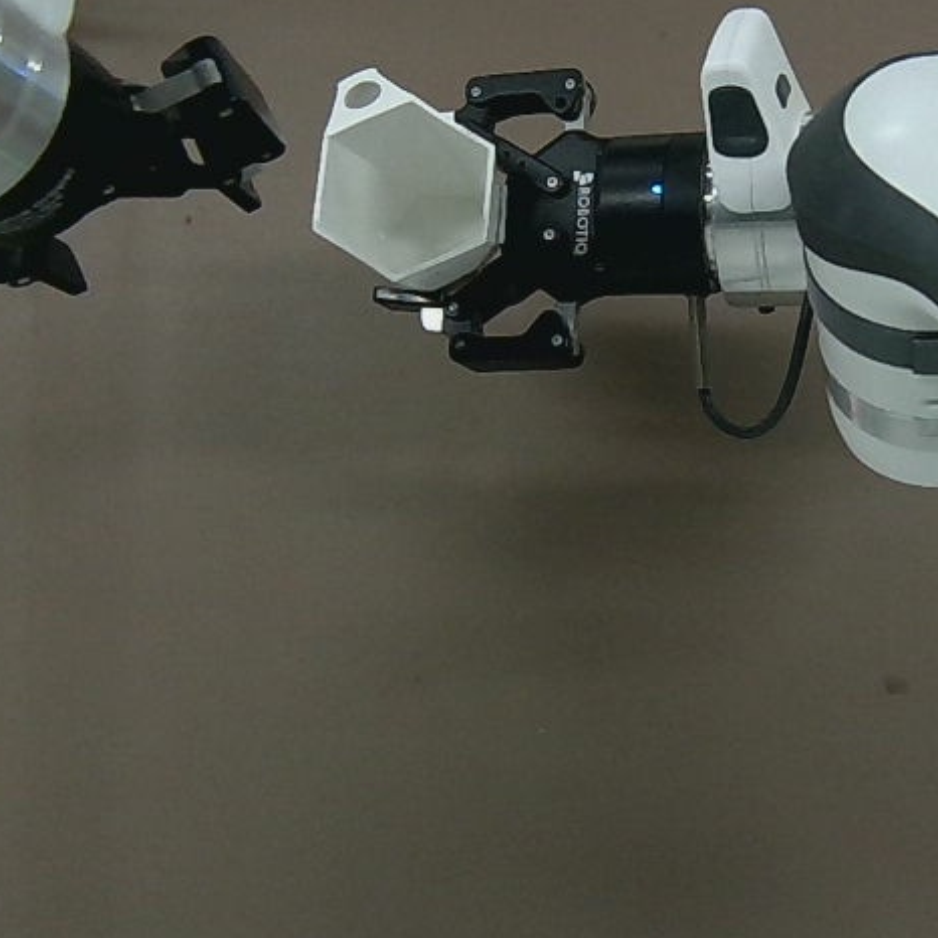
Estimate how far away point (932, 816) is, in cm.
83.5
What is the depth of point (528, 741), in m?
0.838
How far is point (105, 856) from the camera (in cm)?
82.0
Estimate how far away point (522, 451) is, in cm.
84.5
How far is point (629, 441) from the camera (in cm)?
84.7
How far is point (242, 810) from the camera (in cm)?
83.2
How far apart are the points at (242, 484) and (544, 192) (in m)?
0.322
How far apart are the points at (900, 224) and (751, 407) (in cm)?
39.9
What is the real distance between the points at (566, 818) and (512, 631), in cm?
11.7
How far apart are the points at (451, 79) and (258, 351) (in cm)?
21.0
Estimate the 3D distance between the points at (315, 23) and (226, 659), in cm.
40.3
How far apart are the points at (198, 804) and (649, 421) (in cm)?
35.9
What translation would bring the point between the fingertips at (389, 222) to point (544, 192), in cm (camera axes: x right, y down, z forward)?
7.9, -1.1, -3.2
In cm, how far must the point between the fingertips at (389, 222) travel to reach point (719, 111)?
19.3
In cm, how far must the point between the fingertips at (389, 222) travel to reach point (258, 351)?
21.4
